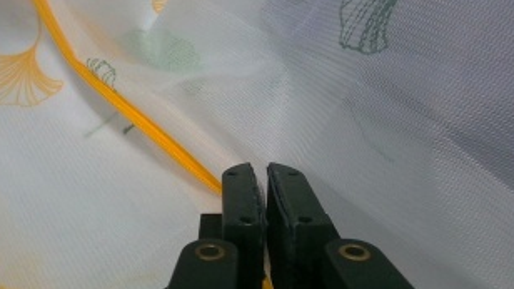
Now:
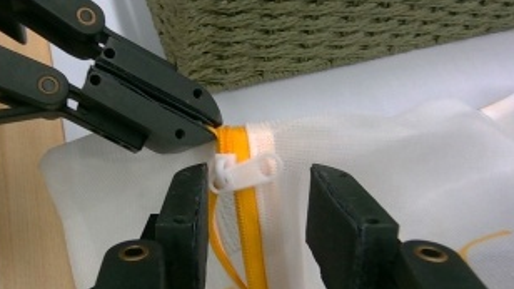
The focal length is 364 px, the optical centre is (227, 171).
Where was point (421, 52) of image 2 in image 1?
out of view
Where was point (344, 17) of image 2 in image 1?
out of view
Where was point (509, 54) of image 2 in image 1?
out of view
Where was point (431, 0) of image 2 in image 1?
out of view
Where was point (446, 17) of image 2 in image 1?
out of view
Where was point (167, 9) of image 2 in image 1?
out of view
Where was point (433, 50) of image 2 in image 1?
out of view
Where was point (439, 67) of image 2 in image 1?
out of view
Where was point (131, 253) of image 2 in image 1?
on the gripper
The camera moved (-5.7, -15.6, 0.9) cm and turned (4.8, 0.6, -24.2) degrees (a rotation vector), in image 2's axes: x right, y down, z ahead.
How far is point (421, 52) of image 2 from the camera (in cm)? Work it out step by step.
Same point in image 1: out of view, so can't triangulate
Estimated depth ~ 27.2 cm
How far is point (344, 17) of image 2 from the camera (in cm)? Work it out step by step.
Same point in image 1: out of view, so can't triangulate
Estimated depth ~ 22.0 cm
